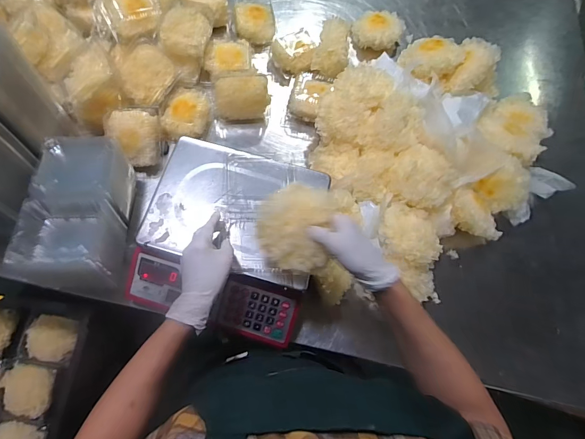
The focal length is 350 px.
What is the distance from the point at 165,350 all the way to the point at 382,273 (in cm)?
28.6

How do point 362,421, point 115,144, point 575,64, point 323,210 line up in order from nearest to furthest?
point 362,421 → point 323,210 → point 115,144 → point 575,64

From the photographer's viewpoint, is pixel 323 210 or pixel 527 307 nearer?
pixel 323 210

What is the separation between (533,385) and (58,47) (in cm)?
111.3

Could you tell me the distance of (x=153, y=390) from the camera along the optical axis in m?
0.420

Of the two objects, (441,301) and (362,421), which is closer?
(362,421)

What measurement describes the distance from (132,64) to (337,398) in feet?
2.267

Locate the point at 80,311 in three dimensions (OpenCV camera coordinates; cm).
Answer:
(-41.6, 17.8, 64.8)

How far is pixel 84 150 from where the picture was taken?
57.3cm

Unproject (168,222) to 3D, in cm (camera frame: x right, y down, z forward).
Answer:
(-21.4, 0.3, 57.2)

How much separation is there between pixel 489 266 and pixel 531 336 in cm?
13.9

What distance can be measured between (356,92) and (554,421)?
1.378m

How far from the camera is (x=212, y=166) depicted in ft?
2.011

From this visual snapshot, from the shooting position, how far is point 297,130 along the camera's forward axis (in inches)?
32.68

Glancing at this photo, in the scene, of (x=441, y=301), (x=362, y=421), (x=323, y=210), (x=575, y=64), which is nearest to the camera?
(x=362, y=421)

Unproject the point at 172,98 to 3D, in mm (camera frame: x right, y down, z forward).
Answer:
(-266, -265, 717)

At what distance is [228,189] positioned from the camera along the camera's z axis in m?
0.608

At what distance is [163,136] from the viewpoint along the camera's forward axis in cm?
71.2

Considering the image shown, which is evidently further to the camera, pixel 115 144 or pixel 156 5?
pixel 156 5

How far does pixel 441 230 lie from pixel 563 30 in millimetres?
685

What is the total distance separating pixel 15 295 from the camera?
773 millimetres

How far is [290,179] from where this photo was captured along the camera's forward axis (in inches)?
24.89

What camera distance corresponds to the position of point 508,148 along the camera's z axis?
726 millimetres
